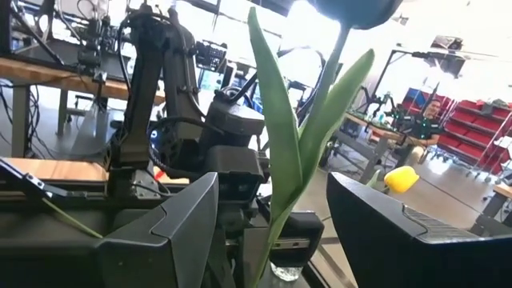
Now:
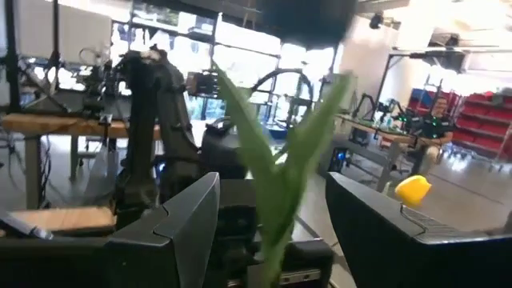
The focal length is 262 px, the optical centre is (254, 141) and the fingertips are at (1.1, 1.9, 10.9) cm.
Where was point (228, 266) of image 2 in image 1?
[225, 227]
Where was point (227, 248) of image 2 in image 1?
[225, 211]
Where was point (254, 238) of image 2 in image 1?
[252, 205]
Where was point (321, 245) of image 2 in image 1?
[313, 217]
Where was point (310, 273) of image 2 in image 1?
[299, 241]
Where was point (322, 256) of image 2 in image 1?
[312, 228]
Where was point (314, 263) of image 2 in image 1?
[304, 233]
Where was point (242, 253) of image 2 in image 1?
[240, 217]
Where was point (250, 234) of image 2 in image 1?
[249, 200]
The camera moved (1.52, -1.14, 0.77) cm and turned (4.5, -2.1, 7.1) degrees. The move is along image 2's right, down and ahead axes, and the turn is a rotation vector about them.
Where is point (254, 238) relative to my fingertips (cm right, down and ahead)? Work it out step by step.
Match in image 1: (252, 205)
Lens distortion: small
Without the rotation = (252, 205) rotated by (-4.5, 2.1, -7.1) degrees = (271, 226)
Disparity in x = 271 − 254 = 17 px
Pixels from centre = 271 − 254 = 17 px
Depth = (focal length × move right − pixels from centre × move ahead) / disparity = (262 × 1.52 − 17 × 0.77) / 17 = (398.24 − 13.09) / 17 = 385.15 / 17 = 22.7 cm
Right of the camera = (x − centre x) × depth / focal length = (254 − 254) × 22.7 / 262 = 0.0 cm
Down from the camera = (y − centre y) × depth / focal length = (238 − 141) × 22.7 / 262 = 8.4 cm
From the fingertips = (right, down, depth) − fingertips = (0.0, 8.4, 22.7) − (1.1, 1.9, 10.9) = (-1.1, 6.5, 11.8) cm
Between the fingers? no
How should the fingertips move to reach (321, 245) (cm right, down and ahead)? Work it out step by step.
Match in image 1: (313, 217)
Lens distortion: small
Without the rotation = (313, 217) rotated by (-4.5, 2.1, -7.1) degrees = (335, 232)
Disparity in x = 335 − 321 = 14 px
Pixels from centre = 335 − 254 = 81 px
Depth = (focal length × move right − pixels from centre × move ahead) / disparity = (262 × 1.52 − 81 × 0.77) / 14 = (398.24 − 62.37) / 14 = 335.87 / 14 = 24.0 cm
Right of the camera = (x − centre x) × depth / focal length = (321 − 254) × 24.0 / 262 = 6.1 cm
Down from the camera = (y − centre y) × depth / focal length = (245 − 141) × 24.0 / 262 = 9.5 cm
From the fingertips = (right, down, depth) − fingertips = (6.1, 9.5, 24.0) − (1.1, 1.9, 10.9) = (5.0, 7.6, 13.1) cm
Between the fingers? no
